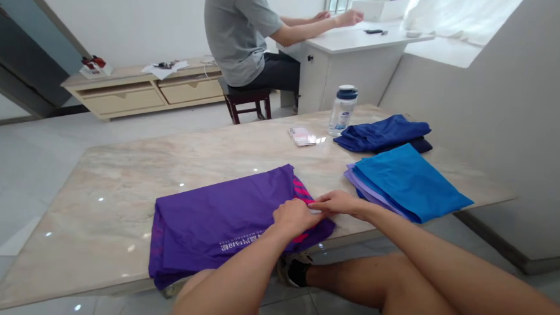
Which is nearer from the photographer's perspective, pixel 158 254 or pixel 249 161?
pixel 158 254

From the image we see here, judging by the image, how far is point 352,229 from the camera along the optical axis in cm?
48.1

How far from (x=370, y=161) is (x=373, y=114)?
1.890 feet

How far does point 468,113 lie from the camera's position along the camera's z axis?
0.80 m

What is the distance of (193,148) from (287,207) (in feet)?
1.78

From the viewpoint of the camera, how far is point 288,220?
375 millimetres

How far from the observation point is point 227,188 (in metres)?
0.60

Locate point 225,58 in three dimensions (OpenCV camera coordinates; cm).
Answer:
(-29.1, -68.4, 110.7)

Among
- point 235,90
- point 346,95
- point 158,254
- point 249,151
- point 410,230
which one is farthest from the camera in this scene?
point 235,90

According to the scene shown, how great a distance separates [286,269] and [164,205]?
1.587 feet

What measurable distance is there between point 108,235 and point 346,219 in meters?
0.63

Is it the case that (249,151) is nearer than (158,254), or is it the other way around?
(158,254)

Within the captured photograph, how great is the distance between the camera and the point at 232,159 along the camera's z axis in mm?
717

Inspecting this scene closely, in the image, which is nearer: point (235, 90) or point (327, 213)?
point (327, 213)

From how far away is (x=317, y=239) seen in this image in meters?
0.45

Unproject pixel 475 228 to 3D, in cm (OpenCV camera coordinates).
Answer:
(85.9, 41.7, 88.7)

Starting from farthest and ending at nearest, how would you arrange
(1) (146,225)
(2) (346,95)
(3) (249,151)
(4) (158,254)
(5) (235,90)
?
(5) (235,90)
(3) (249,151)
(2) (346,95)
(1) (146,225)
(4) (158,254)

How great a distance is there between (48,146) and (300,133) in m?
2.31

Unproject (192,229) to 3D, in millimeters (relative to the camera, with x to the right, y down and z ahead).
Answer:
(-227, 250, 478)

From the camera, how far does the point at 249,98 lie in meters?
1.30

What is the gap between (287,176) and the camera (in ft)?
1.96

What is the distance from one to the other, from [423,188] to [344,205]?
9.02 inches

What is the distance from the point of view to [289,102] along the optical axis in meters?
1.81
